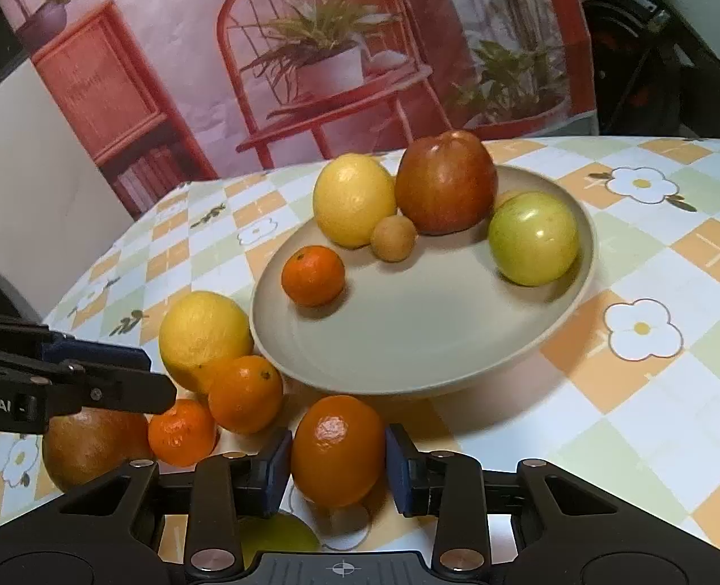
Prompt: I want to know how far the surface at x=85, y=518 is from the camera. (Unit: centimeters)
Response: 5.5

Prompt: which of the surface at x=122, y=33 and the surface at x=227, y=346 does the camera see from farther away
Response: surface at x=122, y=33

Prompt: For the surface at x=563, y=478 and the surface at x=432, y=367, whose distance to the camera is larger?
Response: surface at x=432, y=367

